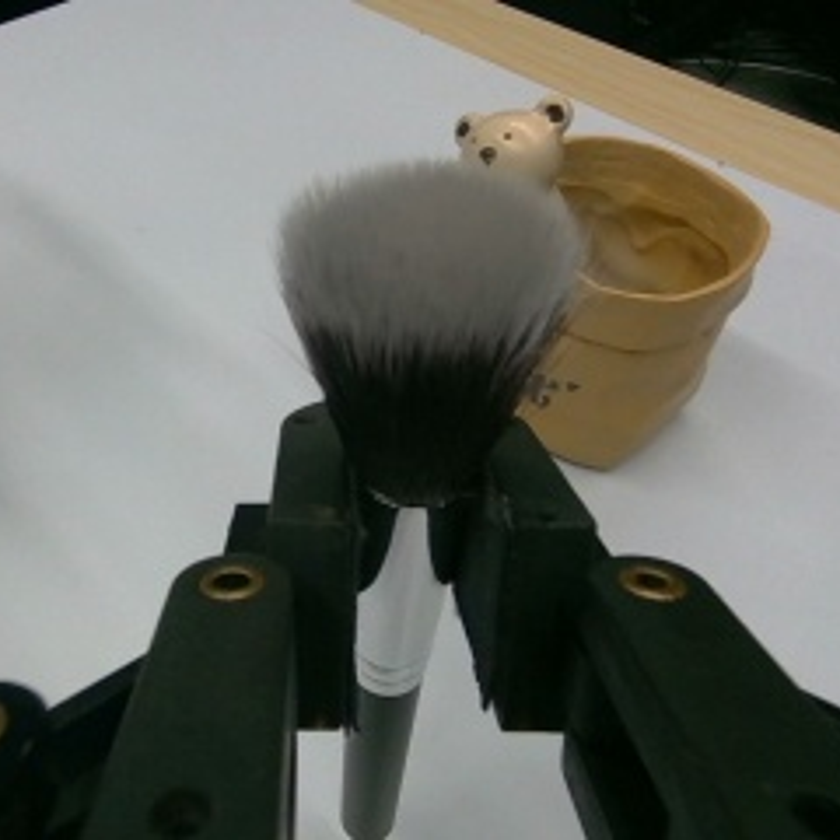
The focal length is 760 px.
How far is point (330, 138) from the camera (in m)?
0.38
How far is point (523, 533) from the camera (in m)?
0.07
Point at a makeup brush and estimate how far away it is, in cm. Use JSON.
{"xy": [432, 250], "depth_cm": 7.7}
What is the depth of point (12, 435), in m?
0.27
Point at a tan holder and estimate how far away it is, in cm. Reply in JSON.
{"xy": [673, 222], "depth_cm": 23.2}
